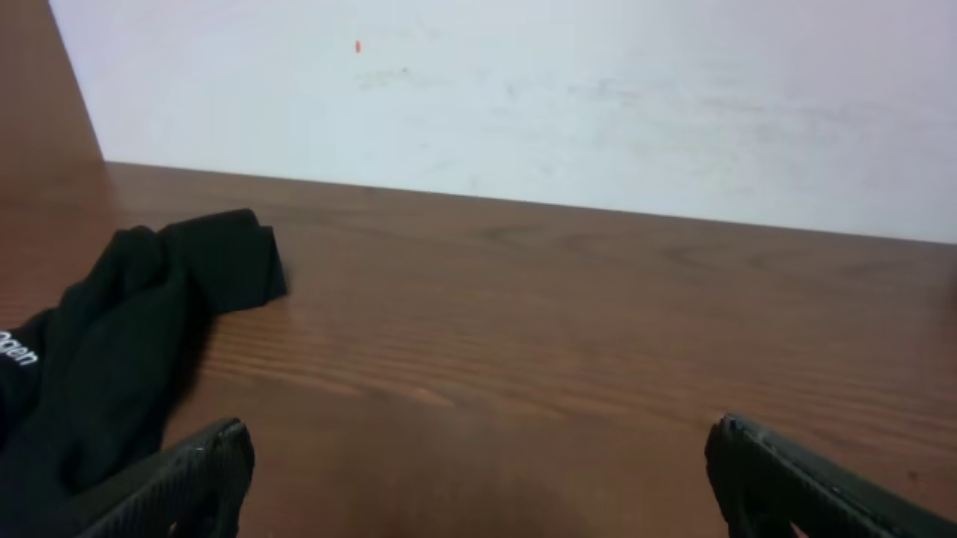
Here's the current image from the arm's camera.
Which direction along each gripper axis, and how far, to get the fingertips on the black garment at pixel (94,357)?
Left by 0.217 m, down by 0.091 m, forward by 0.149 m
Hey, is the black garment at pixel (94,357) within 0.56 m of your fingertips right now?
Yes
